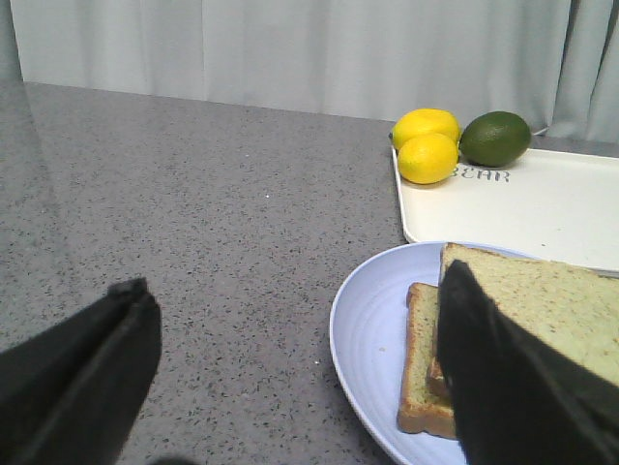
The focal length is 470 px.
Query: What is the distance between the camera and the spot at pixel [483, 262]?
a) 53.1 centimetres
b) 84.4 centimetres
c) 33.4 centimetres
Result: c) 33.4 centimetres
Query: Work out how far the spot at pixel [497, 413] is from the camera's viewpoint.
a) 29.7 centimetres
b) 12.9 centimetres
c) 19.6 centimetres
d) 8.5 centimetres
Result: d) 8.5 centimetres
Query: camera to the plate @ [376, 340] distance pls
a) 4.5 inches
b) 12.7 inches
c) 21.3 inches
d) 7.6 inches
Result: b) 12.7 inches
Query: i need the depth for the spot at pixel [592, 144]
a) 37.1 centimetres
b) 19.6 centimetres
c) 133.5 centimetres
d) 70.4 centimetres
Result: d) 70.4 centimetres
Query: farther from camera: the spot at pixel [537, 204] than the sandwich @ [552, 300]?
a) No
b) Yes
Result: b) Yes
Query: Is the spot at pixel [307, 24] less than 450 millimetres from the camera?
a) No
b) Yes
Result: a) No
